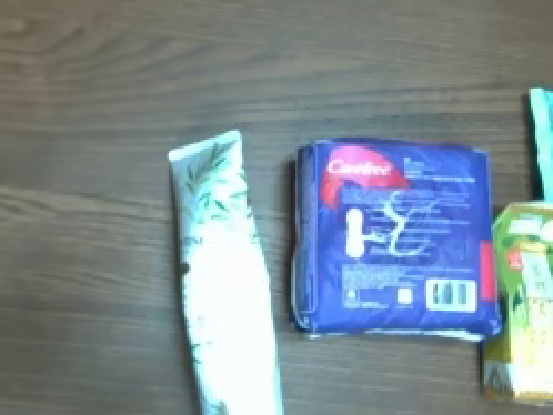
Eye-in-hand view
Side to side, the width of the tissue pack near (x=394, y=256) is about 12.6 centimeters.
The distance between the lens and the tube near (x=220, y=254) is 44.8 centimeters.
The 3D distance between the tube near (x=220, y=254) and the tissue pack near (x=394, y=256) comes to 11.0 centimeters.
